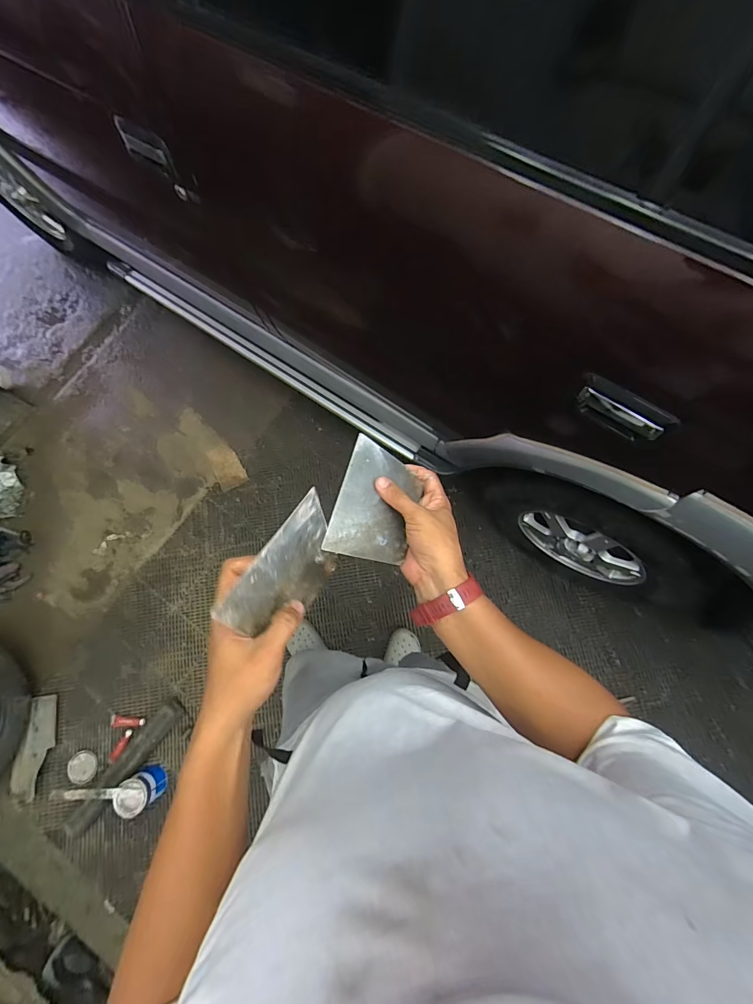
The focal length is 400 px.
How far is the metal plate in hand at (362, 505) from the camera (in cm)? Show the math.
Edges: (372, 440), (336, 555)
True span ~ 13.8 cm
Apparent span = sqrt((372 - 336)**2 + (555 - 440)**2) = 121 px
Depth = focal length * true span / apparent span = 400 * 13.8 / 121 = 45.6 cm
